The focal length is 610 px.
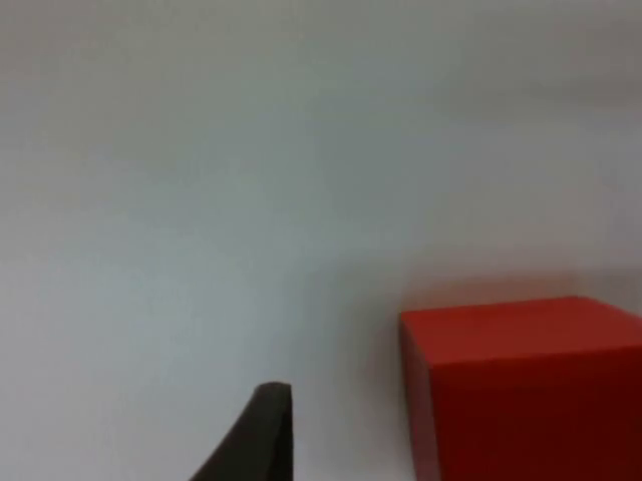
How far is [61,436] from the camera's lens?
0.530ft

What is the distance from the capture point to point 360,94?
15.6cm

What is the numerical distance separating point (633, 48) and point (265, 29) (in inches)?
3.65

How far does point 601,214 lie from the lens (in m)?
0.158

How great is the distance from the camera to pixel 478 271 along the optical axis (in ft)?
0.521

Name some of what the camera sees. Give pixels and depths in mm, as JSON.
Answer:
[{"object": "block", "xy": [521, 392], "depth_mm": 108}]

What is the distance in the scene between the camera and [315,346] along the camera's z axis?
0.160m

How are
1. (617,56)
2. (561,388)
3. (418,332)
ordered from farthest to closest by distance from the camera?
1. (617,56)
2. (418,332)
3. (561,388)

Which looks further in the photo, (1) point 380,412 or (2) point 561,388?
(1) point 380,412

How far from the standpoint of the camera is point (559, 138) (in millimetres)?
157

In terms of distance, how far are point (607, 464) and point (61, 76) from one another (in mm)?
150

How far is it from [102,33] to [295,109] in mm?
52

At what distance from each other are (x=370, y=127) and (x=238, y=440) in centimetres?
9.4

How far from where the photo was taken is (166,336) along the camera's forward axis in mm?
160

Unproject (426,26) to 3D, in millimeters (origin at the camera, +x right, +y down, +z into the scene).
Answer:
(27, -58, 155)

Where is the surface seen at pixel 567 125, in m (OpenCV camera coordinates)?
(0.063, -0.034, 0.156)

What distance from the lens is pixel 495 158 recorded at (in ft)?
0.515

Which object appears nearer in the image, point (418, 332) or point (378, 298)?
point (418, 332)
